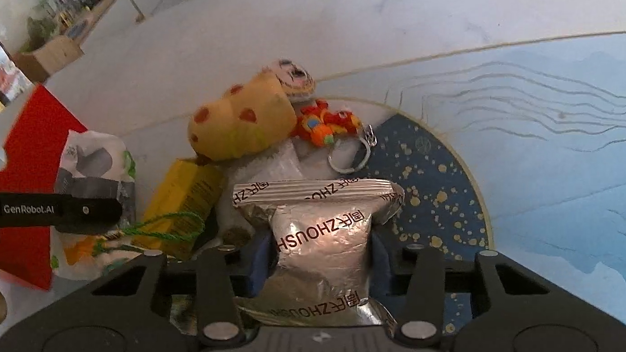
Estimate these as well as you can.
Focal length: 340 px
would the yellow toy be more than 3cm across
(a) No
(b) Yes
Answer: (b)
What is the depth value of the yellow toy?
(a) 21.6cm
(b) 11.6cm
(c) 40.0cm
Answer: (a)
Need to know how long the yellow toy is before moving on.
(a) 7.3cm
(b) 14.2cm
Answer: (a)
